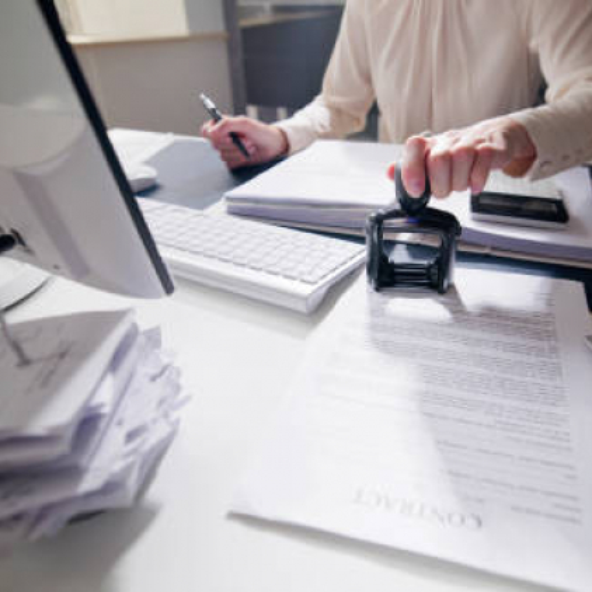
1. camera to the computer keyboard at (251,256) distance pls
I need it in centimeters.
The depth is 38.3 cm.
